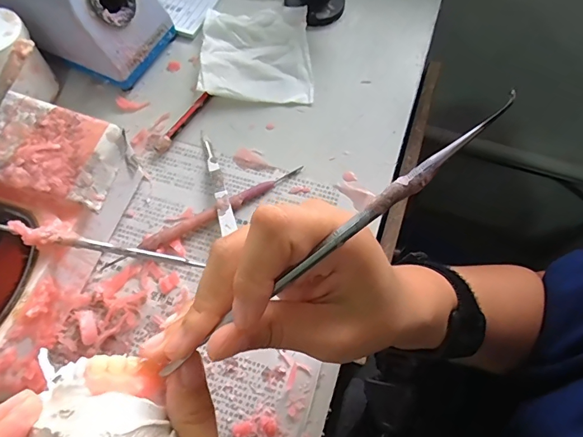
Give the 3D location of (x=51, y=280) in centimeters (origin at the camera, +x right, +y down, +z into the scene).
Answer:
(-15.2, 3.9, 26.9)

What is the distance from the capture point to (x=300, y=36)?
0.415m

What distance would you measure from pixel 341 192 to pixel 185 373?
0.697 ft

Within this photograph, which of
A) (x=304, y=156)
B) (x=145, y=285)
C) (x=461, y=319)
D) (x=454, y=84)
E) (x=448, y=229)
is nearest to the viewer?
(x=461, y=319)

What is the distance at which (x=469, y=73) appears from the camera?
0.848 meters

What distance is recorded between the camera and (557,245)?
1197 millimetres

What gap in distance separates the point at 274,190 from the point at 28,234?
0.175 m

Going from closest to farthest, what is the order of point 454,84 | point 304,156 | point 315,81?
point 304,156
point 315,81
point 454,84

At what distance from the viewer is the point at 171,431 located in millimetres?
169

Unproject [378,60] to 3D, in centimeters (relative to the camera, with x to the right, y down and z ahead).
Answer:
(8.6, -15.6, 41.7)

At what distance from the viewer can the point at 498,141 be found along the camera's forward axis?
0.963 meters

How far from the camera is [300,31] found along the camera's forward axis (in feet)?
1.372

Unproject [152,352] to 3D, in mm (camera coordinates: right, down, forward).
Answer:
(-57, 55, 172)

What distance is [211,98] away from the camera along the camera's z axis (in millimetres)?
383

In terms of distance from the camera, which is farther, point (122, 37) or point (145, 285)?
point (122, 37)

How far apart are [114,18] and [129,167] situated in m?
0.137

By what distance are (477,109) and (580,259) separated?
681 millimetres

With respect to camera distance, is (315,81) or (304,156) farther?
(315,81)

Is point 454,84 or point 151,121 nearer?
point 151,121

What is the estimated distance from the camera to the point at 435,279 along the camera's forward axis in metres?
0.263

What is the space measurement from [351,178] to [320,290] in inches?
7.46

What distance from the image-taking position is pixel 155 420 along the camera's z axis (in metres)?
0.164

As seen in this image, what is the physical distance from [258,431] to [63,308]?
0.511ft
